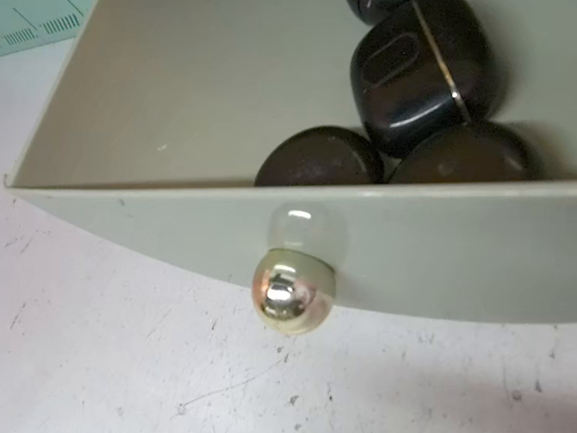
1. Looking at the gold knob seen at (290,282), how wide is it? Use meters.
0.022 m, roughly.
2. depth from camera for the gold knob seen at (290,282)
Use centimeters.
13.5 cm, roughly.
